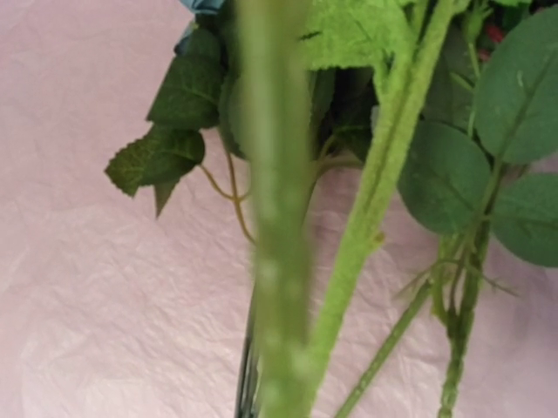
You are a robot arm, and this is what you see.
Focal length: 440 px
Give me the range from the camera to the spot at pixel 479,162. around 13.4 cm
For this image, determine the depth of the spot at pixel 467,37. around 13.0 cm
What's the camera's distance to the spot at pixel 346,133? around 15.8 cm
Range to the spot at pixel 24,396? around 22.6 cm
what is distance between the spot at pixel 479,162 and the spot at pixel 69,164 around 22.0 cm
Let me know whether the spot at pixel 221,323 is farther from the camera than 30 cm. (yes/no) no
